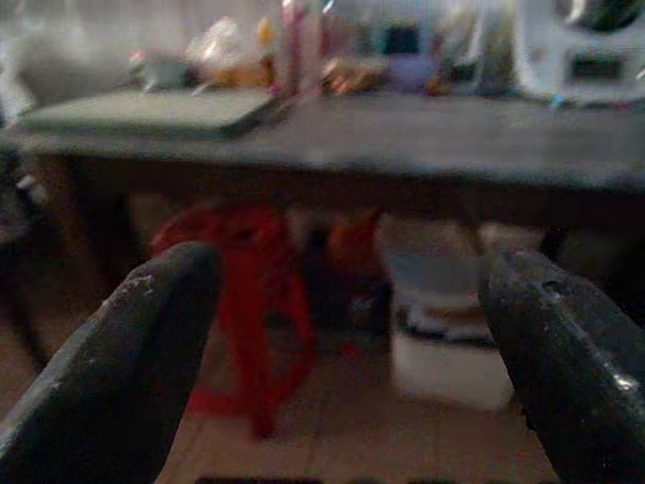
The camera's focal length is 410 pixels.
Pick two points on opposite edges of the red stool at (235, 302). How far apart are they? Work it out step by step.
Real span ≈ 52.3 cm
Edges: (214, 209), (266, 436)
Span in the image = √((266 − 214)² + (436 − 209)²) = 233 px
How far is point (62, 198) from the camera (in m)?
0.67
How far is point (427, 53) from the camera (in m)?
1.00
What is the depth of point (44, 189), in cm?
66.6
